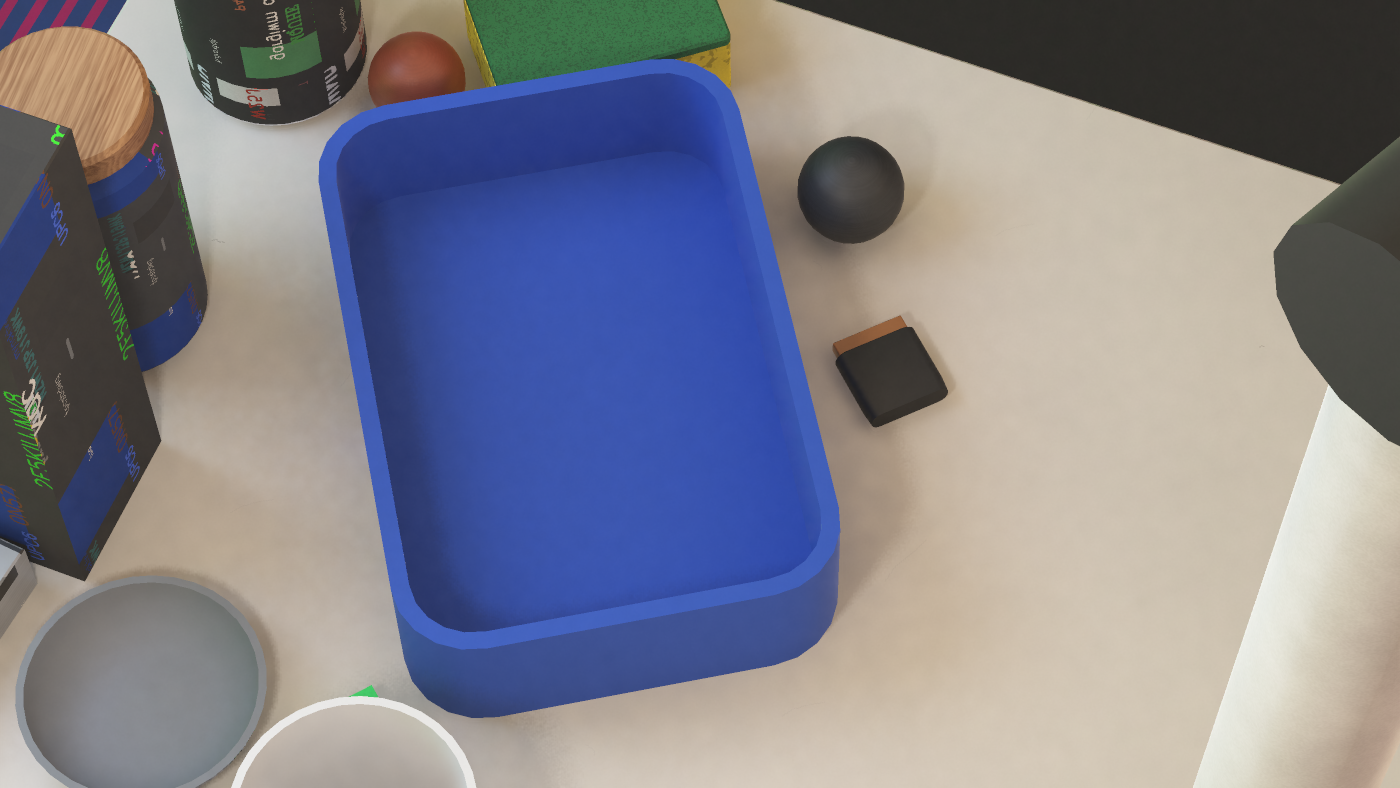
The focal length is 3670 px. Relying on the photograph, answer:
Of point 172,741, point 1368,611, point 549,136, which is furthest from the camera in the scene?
point 549,136

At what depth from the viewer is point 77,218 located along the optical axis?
1279 mm

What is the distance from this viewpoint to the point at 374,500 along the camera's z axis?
1.420 meters

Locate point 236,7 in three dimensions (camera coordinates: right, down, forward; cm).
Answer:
(-18.1, -15.1, 143.4)

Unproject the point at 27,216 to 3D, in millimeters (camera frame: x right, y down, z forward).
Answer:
(-227, -60, 1236)

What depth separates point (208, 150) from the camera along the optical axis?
150.4 cm

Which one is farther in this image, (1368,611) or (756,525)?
(756,525)

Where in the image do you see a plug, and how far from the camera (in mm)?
[889,371], 1434 mm

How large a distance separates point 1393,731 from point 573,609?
0.531 metres

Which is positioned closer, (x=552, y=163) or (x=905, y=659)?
(x=905, y=659)

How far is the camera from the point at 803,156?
1.498m

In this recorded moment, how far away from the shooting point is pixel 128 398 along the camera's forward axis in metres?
1.384

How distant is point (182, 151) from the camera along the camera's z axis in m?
1.504

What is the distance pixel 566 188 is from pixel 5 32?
98.9 cm

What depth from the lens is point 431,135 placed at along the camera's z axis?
1455mm

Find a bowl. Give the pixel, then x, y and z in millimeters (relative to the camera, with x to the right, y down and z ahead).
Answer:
[141,686], at (-210, 110, 1377)

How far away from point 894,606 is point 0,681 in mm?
339

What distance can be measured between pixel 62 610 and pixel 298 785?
130 millimetres

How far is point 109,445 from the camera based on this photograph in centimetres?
138.1
